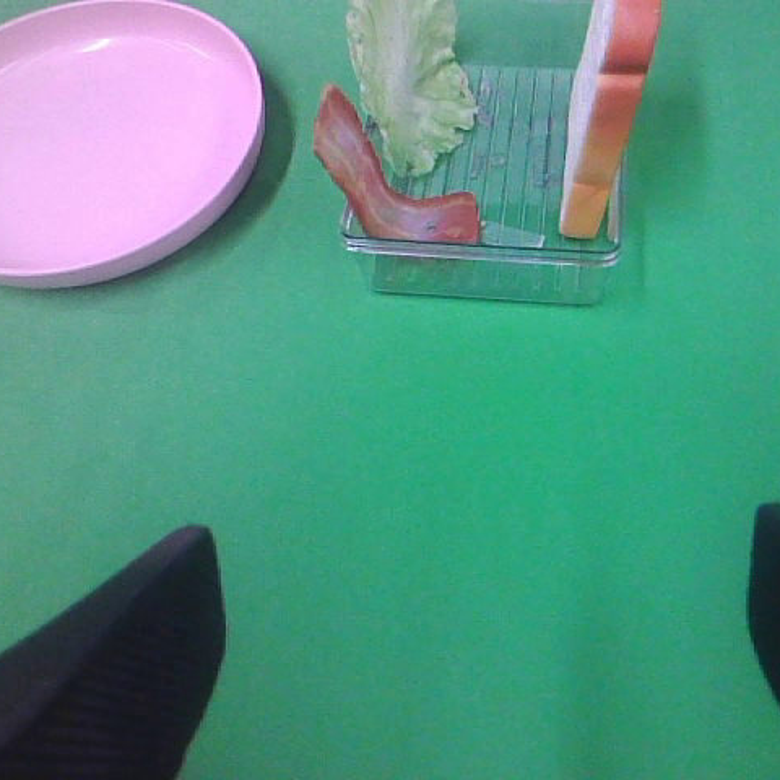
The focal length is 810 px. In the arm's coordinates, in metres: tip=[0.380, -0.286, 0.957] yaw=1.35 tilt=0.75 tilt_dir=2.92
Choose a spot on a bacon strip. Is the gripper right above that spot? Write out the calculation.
Bacon strip: at (392, 215)
Where the gripper would land: (456, 650)
Offset right in the picture: about -0.032 m
Offset up in the picture: about 0.192 m
Picture right, in the arm's axes = (cos(yaw), sin(yaw)) = (cos(1.35), sin(1.35)) = (0.219, 0.976)
Picture up, in the arm's axes = (-sin(yaw), cos(yaw)) = (-0.976, 0.219)
Move = offset right * picture right + offset up * picture up = -0.032 * (0.219, 0.976) + 0.192 * (-0.976, 0.219) = (-0.194, 0.011) m
Target = tip + move = (0.380, -0.286) + (-0.194, 0.011) = (0.186, -0.275) m
Length of the move = sqrt((-0.194)^2 + 0.011^2) = 0.194 m
Lined up (within 0.02 m)? 0.194 >= 0.02, so no
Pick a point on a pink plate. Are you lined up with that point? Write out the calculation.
Pink plate: at (109, 114)
Where the gripper would land: (456, 650)
Offset right in the picture: about -0.196 m
Offset up in the picture: about 0.286 m
Picture right, in the arm's axes = (cos(yaw), sin(yaw)) = (cos(1.35), sin(1.35)) = (0.219, 0.976)
Picture up, in the arm's axes = (-sin(yaw), cos(yaw)) = (-0.976, 0.219)
Move = offset right * picture right + offset up * picture up = -0.196 * (0.219, 0.976) + 0.286 * (-0.976, 0.219) = (-0.322, -0.129) m
Target = tip + move = (0.380, -0.286) + (-0.322, -0.129) = (0.058, -0.415) m
Length of the move = sqrt((-0.322)^2 + (-0.129)^2) = 0.347 m
Lined up (within 0.02 m)? 0.347 >= 0.02, so no
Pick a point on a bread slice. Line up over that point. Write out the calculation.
Bread slice: at (623, 25)
Where the gripper would land: (456, 650)
Offset right in the picture: about 0.057 m
Offset up in the picture: about 0.207 m
Picture right, in the arm's axes = (cos(yaw), sin(yaw)) = (cos(1.35), sin(1.35)) = (0.219, 0.976)
Picture up, in the arm's axes = (-sin(yaw), cos(yaw)) = (-0.976, 0.219)
Move = offset right * picture right + offset up * picture up = 0.057 * (0.219, 0.976) + 0.207 * (-0.976, 0.219) = (-0.190, 0.101) m
Target = tip + move = (0.380, -0.286) + (-0.190, 0.101) = (0.190, -0.185) m
Length of the move = sqrt((-0.190)^2 + 0.101^2) = 0.215 m
Lined up already (within 0.02 m)? 0.215 >= 0.02, so no
